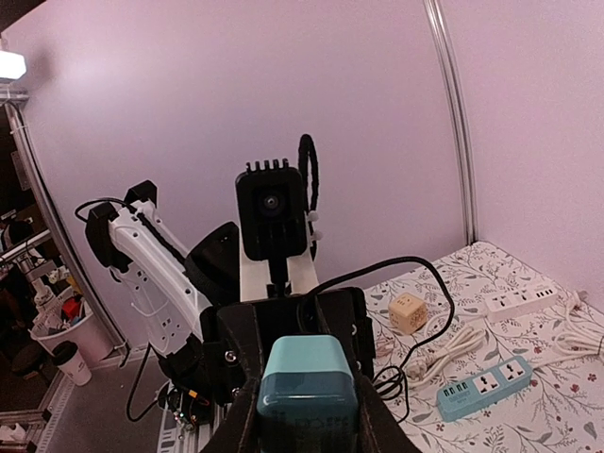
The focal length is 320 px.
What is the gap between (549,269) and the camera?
563 millimetres

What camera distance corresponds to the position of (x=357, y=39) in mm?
637

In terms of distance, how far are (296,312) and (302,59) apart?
61.0 centimetres

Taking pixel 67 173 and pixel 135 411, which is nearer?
pixel 135 411

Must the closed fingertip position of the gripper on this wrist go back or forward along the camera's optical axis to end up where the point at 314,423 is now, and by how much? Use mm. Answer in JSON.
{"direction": "back", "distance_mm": 21}

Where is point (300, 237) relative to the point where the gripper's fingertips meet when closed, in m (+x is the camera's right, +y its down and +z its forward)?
(-0.003, -0.045, 0.094)

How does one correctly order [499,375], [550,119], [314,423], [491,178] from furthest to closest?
1. [491,178]
2. [550,119]
3. [499,375]
4. [314,423]

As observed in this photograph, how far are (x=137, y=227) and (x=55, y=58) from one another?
0.559 m

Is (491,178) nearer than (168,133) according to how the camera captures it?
No

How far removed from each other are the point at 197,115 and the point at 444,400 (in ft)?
2.274

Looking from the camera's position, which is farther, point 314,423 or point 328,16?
point 328,16

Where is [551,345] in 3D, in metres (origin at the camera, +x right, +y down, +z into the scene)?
(0.439, 0.215, 0.423)

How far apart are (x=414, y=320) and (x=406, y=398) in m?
0.168

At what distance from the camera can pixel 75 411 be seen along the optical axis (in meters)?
0.559

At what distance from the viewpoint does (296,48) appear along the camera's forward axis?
622 mm

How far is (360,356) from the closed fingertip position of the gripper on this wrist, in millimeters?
108

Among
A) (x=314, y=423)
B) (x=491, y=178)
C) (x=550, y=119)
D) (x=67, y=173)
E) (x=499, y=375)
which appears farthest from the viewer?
(x=491, y=178)

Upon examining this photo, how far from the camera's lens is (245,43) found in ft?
1.964

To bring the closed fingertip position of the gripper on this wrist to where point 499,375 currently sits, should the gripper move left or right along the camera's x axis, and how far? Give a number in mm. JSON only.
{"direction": "right", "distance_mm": 302}

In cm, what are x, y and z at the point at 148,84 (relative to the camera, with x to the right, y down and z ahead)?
(-32.7, -29.6, 58.3)

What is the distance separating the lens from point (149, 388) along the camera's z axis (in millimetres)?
613

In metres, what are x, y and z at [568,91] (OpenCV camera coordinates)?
(0.455, -0.229, 0.388)

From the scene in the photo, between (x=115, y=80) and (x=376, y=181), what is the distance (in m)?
0.640

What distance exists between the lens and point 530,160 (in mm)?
545

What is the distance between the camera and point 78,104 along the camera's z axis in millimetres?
558

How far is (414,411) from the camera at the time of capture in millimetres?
425

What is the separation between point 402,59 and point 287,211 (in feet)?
2.189
